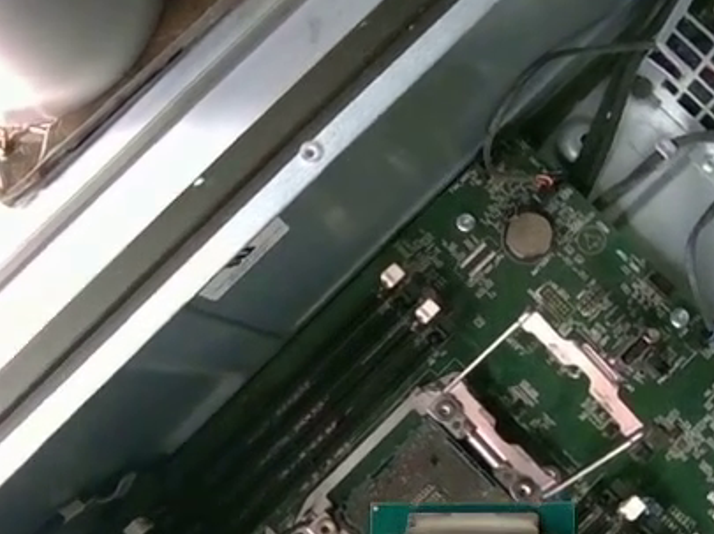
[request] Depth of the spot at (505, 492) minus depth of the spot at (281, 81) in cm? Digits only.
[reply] -7.2
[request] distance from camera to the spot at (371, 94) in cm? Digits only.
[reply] 16.2
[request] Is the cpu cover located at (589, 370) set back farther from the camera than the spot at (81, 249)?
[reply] No.
